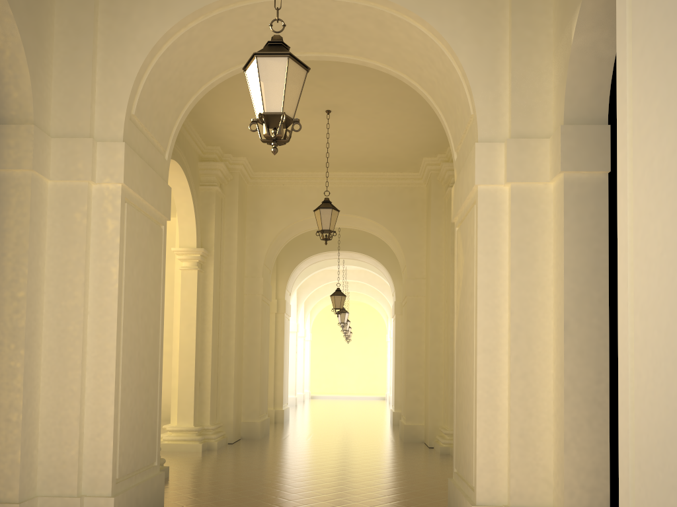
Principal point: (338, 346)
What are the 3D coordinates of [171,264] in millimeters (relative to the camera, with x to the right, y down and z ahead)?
(-5499, -2684, 19073)

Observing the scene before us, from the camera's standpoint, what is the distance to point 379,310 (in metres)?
35.5

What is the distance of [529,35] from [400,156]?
24.7 feet

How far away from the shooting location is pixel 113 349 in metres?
5.82

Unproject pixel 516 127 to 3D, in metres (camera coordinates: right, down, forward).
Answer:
(1.74, -2.15, 5.68)

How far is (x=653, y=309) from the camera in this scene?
2285 mm

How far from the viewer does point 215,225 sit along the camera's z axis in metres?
12.7

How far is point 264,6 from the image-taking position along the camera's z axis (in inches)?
244

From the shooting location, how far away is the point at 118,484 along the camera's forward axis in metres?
5.91

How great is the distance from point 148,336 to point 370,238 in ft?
42.8

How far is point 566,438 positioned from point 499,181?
2549mm

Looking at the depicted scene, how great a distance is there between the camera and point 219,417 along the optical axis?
1320 cm

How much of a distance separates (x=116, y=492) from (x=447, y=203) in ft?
32.0

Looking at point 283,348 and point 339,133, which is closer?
point 339,133

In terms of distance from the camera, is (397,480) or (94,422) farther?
(397,480)

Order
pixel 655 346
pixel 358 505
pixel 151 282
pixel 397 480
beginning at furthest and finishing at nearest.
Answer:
pixel 397 480
pixel 358 505
pixel 151 282
pixel 655 346

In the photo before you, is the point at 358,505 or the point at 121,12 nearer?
the point at 121,12

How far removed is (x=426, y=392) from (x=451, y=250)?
339cm

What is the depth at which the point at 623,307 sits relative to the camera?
8.34 feet

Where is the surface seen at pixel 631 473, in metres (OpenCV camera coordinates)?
(1.25, 0.55, 2.47)

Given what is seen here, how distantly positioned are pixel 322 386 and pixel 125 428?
34.9m

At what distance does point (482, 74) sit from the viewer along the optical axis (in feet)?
19.1

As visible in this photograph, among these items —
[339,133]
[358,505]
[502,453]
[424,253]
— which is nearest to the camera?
[502,453]
